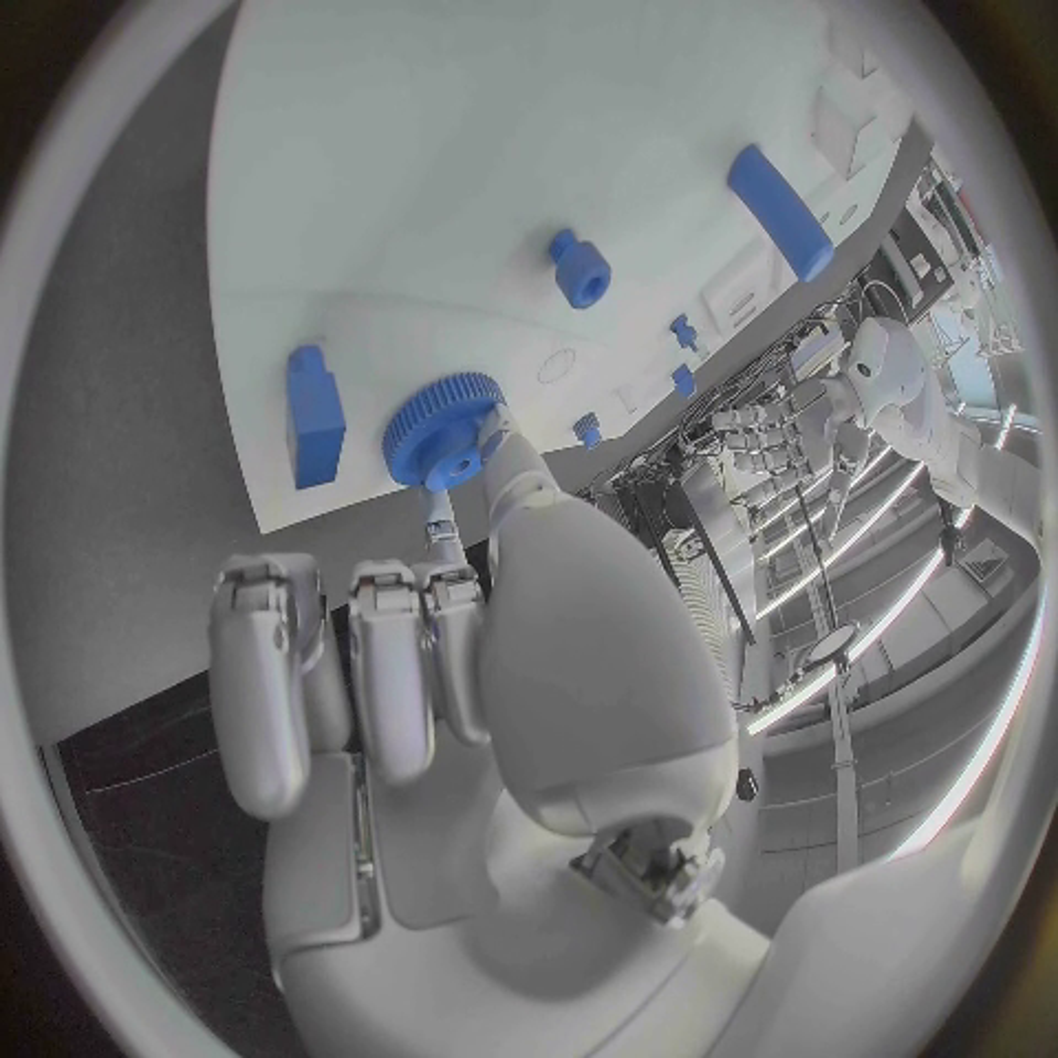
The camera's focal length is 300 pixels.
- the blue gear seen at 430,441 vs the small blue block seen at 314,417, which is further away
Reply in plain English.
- The blue gear is the farther one.
